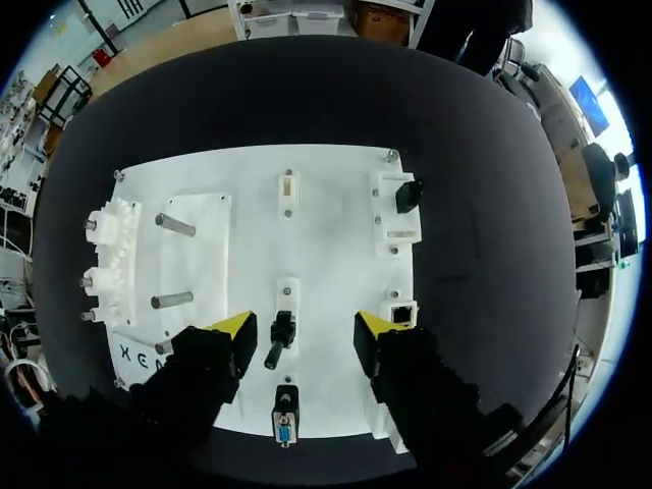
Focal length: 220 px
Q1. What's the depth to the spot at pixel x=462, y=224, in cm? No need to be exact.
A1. approx. 17 cm

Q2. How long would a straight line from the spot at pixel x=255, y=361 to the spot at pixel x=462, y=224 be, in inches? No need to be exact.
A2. approx. 8 in

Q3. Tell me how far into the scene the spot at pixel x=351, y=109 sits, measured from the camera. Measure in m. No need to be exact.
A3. approx. 0.18 m

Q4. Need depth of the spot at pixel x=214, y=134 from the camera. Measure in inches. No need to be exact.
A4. approx. 7 in

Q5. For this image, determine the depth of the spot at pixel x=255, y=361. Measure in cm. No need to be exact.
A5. approx. 14 cm

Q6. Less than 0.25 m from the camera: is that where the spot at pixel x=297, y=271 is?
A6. yes

